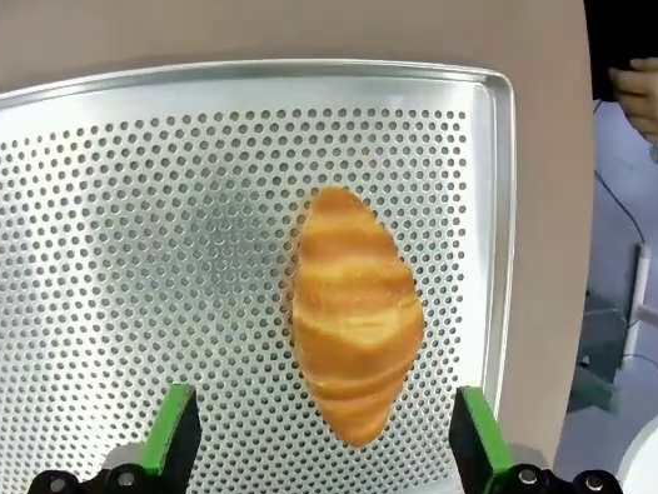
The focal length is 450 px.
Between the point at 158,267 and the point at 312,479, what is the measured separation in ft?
0.56

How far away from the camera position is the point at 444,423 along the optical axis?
288 millimetres

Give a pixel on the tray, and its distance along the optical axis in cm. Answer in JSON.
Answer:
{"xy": [111, 209], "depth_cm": 21.6}

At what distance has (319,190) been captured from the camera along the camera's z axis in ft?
0.80

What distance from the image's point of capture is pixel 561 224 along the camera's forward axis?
284mm

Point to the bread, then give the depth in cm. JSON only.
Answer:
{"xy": [355, 310], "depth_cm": 20.8}

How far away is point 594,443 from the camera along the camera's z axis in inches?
61.19

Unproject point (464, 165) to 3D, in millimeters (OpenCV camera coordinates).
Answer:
(80, -49, 258)

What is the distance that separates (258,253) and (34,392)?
0.528 ft

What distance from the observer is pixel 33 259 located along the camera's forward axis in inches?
8.30

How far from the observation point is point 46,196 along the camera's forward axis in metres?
0.20

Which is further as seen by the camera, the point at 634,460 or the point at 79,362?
the point at 634,460

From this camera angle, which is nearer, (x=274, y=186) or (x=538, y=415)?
(x=274, y=186)

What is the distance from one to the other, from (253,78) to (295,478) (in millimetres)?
243

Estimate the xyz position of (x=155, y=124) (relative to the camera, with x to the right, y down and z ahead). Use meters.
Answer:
(-0.089, -0.064, 0.216)

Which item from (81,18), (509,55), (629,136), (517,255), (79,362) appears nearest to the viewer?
(81,18)

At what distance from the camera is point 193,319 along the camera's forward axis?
0.777 ft

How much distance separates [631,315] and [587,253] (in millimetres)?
1538

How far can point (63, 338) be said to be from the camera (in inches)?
8.65
